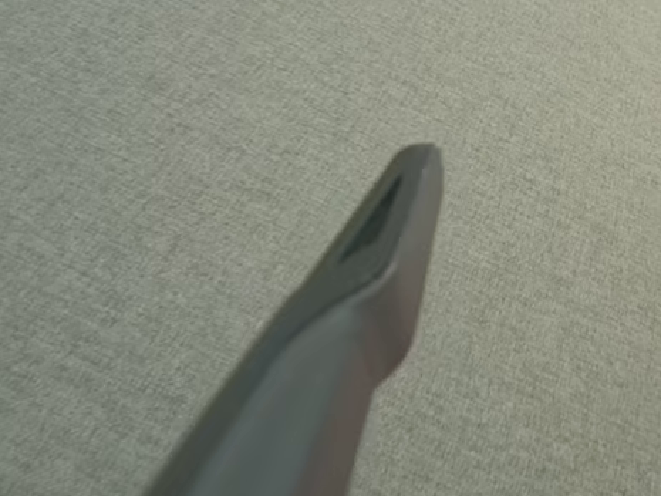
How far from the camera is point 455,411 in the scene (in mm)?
197

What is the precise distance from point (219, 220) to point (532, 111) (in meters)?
0.126

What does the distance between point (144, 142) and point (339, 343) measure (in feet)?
0.522

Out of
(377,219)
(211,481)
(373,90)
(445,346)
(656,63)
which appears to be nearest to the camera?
(211,481)

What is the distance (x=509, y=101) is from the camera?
265 millimetres

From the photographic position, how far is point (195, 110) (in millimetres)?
234

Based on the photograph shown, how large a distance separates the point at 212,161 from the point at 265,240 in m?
0.031

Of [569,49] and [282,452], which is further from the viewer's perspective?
[569,49]

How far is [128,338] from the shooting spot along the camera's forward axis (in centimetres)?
19.6

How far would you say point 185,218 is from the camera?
0.701ft

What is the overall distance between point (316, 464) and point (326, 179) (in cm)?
15.8

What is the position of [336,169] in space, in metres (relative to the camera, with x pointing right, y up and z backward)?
(0.002, 0.024, -0.230)

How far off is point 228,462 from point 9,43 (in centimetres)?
20.2

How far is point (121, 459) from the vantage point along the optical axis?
0.184m

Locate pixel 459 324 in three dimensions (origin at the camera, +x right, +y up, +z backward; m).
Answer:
(0.037, -0.023, -0.209)

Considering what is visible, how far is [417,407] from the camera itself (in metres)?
0.196

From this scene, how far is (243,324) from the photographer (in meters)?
0.202

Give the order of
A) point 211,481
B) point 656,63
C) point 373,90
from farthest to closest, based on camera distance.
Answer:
point 656,63, point 373,90, point 211,481

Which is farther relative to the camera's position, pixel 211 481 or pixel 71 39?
pixel 71 39

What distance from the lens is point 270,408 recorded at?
2.97 inches

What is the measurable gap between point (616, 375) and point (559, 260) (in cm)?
4.2

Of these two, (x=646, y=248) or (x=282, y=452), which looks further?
(x=646, y=248)

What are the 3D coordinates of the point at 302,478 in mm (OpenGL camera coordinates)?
(-2, -22, -73)
